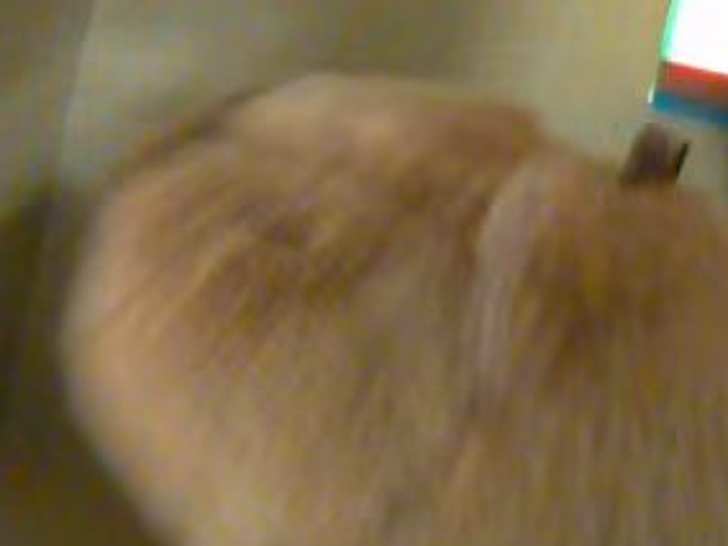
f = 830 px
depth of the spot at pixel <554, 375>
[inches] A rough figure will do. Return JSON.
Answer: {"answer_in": 3}
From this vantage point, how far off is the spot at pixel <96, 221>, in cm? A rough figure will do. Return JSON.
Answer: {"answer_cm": 22}
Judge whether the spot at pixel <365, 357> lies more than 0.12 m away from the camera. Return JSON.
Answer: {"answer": false}
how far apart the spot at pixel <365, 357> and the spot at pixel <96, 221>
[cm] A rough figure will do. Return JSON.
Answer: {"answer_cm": 15}
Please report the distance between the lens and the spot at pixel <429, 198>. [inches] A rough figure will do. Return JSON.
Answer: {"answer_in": 4}
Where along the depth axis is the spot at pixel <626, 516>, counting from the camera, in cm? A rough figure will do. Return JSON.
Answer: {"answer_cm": 7}
